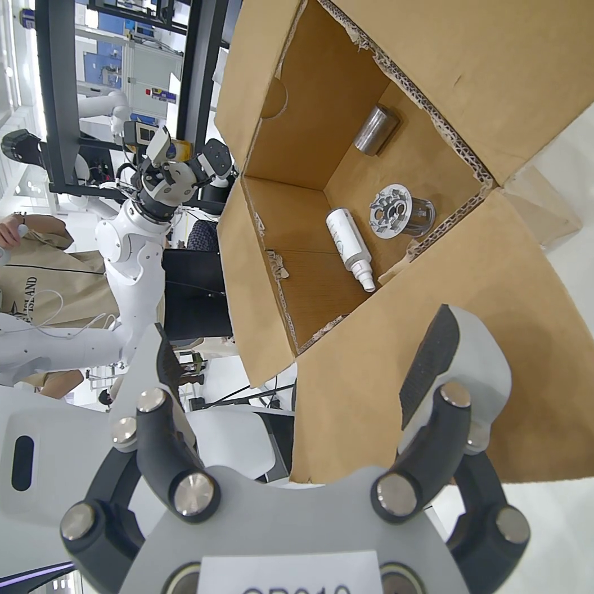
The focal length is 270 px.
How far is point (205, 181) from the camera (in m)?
0.44
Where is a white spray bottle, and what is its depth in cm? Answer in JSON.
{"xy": [347, 238], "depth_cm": 34.7}
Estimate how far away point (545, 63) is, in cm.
10.1
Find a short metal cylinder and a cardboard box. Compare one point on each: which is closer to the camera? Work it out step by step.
Short metal cylinder: at (382, 120), depth ~ 31.1 cm
Cardboard box: at (492, 79), depth ~ 12.0 cm
Comparison: 12.0 < 31.1
Closer to the camera: cardboard box
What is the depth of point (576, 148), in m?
0.20
